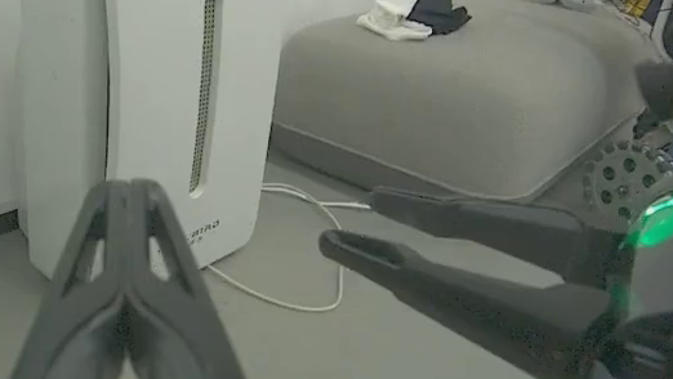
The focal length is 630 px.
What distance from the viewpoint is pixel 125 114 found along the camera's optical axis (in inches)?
30.87

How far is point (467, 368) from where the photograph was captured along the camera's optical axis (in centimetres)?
103.4

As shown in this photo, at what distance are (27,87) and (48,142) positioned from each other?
0.092 metres

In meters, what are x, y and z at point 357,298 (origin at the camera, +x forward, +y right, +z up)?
(1.128, 0.028, -0.183)

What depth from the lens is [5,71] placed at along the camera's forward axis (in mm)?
954

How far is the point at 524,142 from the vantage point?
1.291m

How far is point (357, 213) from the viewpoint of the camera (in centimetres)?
137.7

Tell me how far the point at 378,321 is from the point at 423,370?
0.113m

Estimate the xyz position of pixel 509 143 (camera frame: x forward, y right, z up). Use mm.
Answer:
(1287, 300, 85)

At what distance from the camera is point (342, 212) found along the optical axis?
4.558ft

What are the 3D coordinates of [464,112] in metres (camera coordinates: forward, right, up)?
(1.306, 0.228, 0.146)

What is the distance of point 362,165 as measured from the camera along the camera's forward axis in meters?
1.466

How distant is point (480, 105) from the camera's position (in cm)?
128.7

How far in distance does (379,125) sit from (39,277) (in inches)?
30.36

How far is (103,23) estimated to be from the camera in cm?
77.0

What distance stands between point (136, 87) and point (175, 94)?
71 mm

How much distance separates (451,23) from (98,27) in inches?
32.57

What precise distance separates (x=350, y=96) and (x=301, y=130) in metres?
0.163
